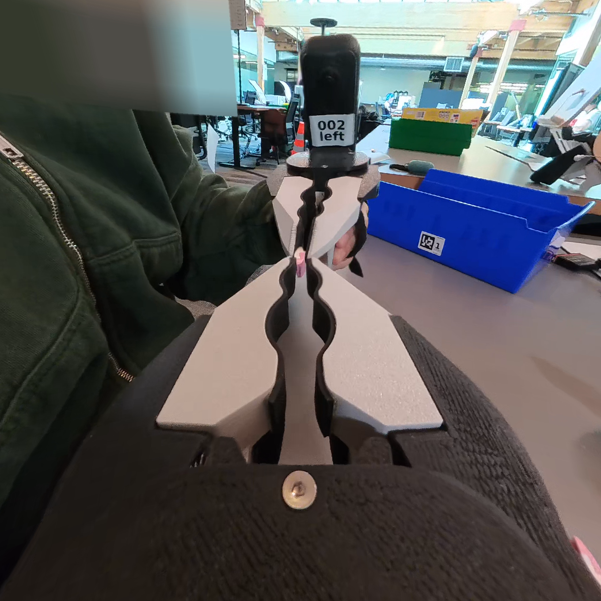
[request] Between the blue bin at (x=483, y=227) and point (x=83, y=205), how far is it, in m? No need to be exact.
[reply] 0.44 meters
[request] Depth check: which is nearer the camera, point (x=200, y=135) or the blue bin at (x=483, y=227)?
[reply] That's the blue bin at (x=483, y=227).
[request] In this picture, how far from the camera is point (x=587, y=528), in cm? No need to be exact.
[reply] That's 19 centimeters.
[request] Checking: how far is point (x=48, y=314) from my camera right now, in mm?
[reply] That's 172 millimeters.
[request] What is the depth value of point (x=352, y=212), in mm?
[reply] The camera is 191 millimeters from point (x=352, y=212).
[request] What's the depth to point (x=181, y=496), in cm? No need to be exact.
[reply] 5 centimeters or so.
